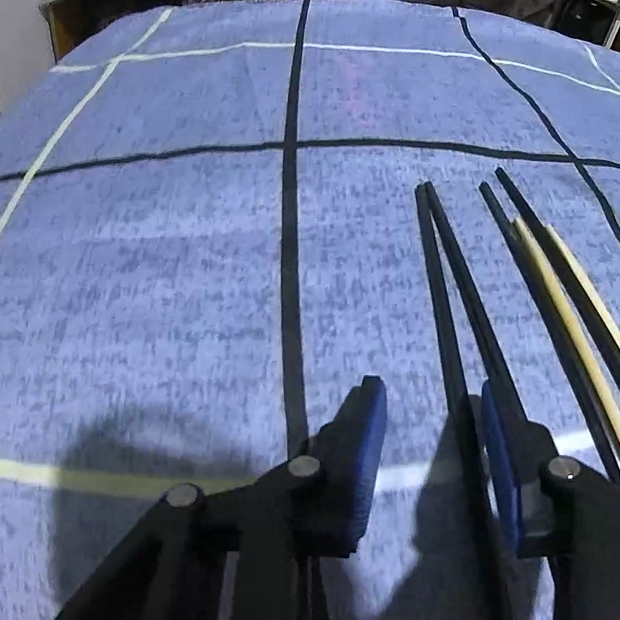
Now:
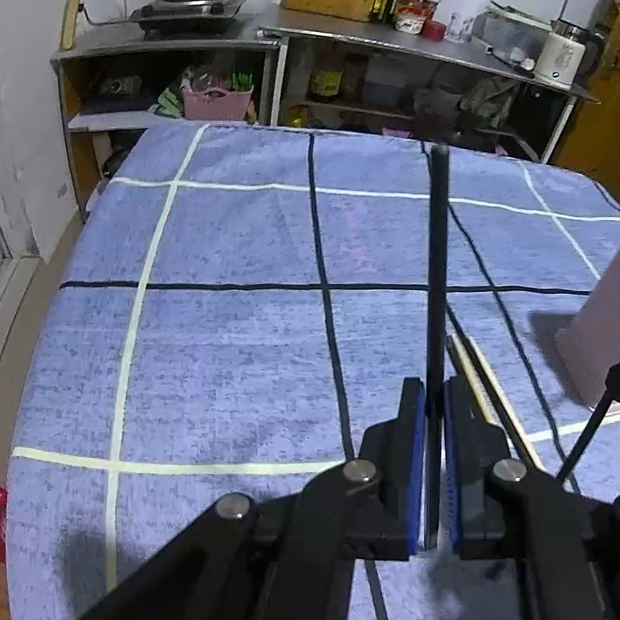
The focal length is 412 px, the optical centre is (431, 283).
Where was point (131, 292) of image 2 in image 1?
[14, 185]
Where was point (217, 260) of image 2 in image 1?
[136, 127]
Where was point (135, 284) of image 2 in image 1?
[22, 174]
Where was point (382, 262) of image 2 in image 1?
[393, 115]
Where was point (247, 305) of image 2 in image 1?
[155, 177]
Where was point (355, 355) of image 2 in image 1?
[330, 251]
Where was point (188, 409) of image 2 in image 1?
[23, 357]
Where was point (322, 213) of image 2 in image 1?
[307, 64]
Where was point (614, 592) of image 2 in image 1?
on the gripper
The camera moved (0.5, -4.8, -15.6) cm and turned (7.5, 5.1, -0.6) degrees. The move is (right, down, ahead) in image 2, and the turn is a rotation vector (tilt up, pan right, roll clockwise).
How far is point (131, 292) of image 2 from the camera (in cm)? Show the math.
In image 1: (14, 185)
Lens distortion: too large to triangulate
Depth by eye ≈ 27.3 cm
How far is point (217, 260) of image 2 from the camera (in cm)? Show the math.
In image 1: (136, 127)
Lens distortion: too large to triangulate
Depth by eye ≈ 32.8 cm
